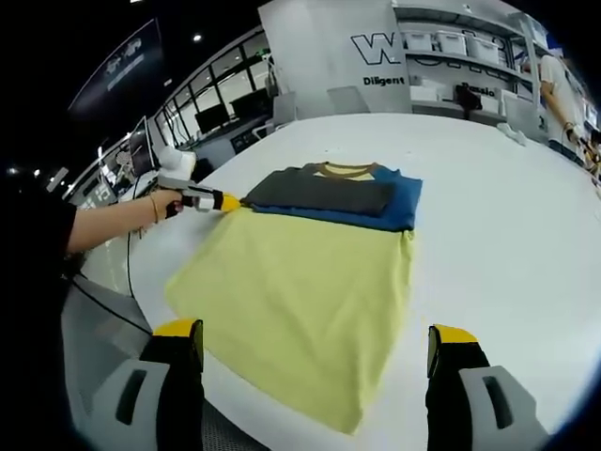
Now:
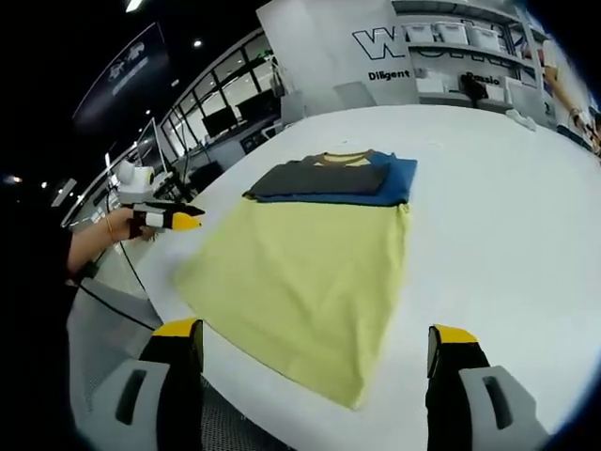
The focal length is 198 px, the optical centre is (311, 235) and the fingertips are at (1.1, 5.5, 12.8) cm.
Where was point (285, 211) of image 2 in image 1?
[283, 225]
